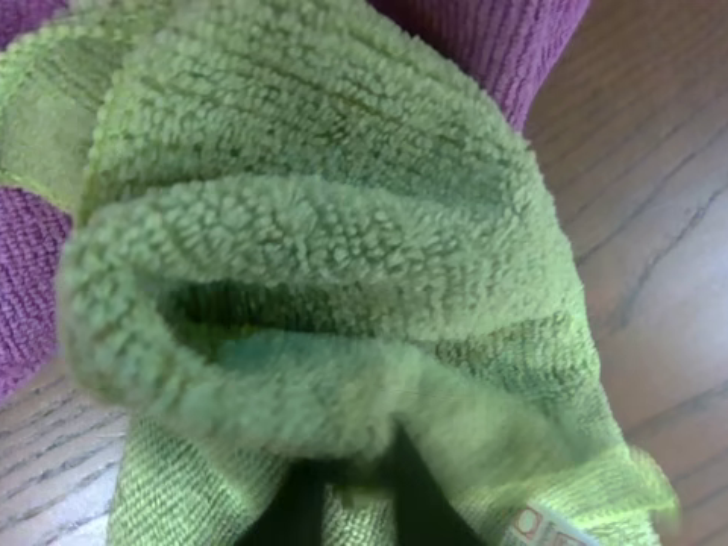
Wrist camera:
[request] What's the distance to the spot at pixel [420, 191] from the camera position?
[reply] 82 mm
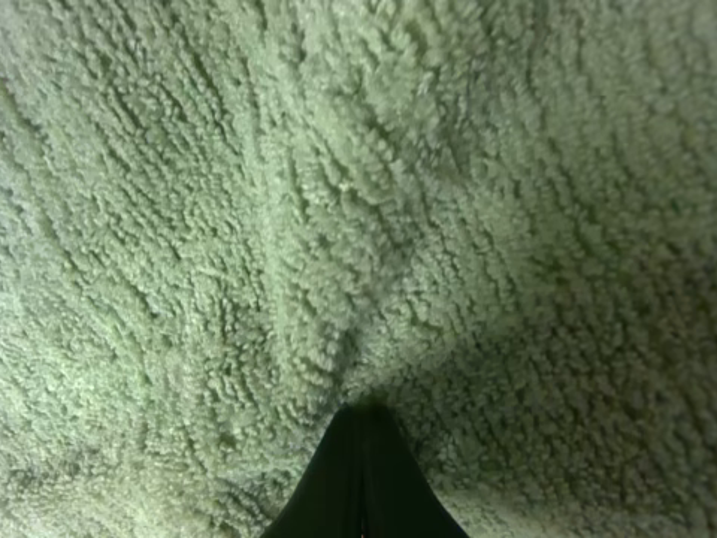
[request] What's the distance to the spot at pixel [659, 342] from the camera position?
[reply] 72 mm
